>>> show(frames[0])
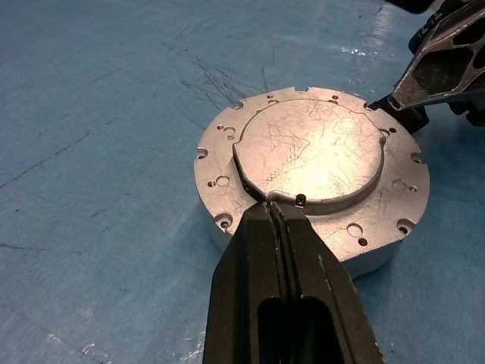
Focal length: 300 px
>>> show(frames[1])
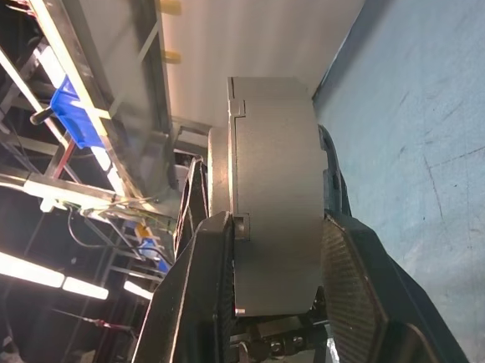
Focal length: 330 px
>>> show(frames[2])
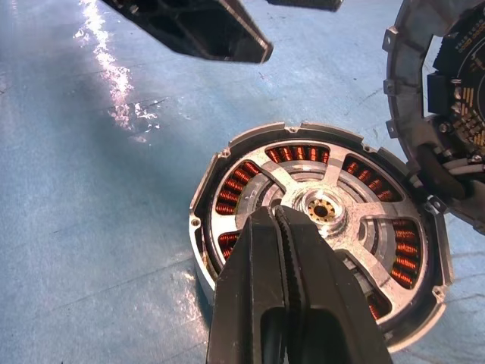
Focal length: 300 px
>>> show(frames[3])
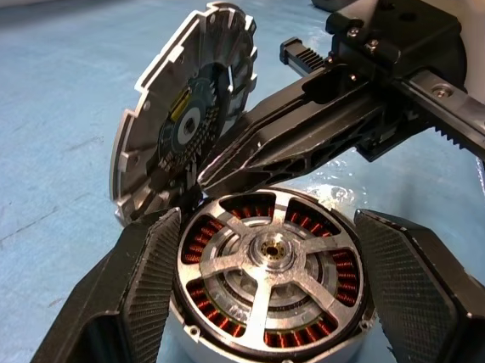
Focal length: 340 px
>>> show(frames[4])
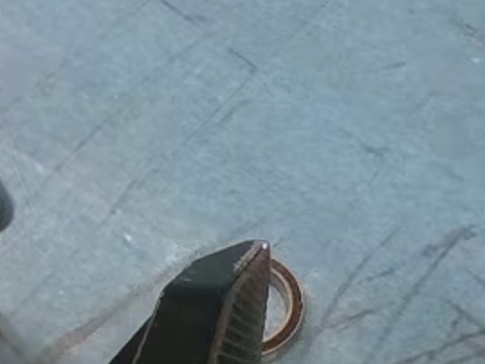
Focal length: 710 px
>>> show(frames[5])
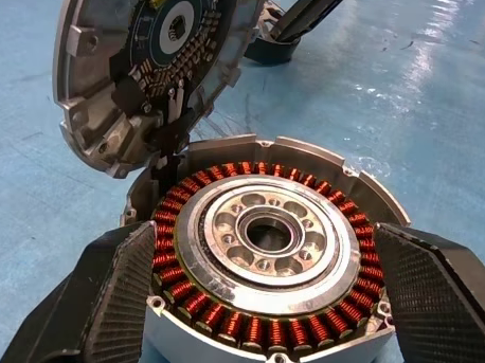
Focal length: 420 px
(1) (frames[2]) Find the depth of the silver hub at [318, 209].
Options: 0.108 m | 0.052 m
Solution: 0.108 m
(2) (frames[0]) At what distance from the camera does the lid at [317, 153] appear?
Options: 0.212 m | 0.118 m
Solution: 0.118 m
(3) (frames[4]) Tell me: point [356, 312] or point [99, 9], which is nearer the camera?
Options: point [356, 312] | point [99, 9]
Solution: point [356, 312]
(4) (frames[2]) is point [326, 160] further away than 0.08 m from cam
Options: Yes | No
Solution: Yes
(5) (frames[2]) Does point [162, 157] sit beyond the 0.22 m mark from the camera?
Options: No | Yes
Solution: No
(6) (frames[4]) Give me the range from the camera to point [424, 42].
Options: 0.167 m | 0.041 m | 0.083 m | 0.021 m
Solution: 0.167 m
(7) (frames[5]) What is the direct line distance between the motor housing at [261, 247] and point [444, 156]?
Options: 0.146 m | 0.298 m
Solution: 0.146 m
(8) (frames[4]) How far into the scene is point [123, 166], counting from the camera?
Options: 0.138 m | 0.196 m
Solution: 0.138 m
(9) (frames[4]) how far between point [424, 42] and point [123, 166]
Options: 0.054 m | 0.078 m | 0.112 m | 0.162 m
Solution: 0.078 m
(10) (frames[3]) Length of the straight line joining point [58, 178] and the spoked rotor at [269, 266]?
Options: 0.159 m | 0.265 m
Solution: 0.159 m
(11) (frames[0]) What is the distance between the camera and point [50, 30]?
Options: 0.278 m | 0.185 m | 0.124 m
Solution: 0.278 m
